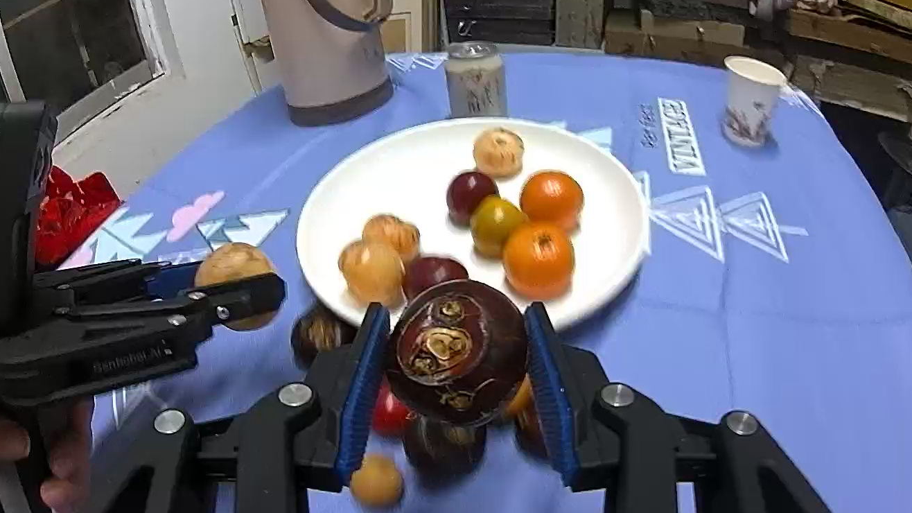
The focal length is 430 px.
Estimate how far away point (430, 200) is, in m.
0.362
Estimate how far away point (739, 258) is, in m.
0.269
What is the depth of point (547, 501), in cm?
16.7
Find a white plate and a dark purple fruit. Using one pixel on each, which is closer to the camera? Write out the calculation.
White plate: at (405, 174), depth ≈ 39.0 cm
Dark purple fruit: at (470, 186), depth ≈ 31.2 cm
Comparison: 31.2 < 39.0
Answer: dark purple fruit
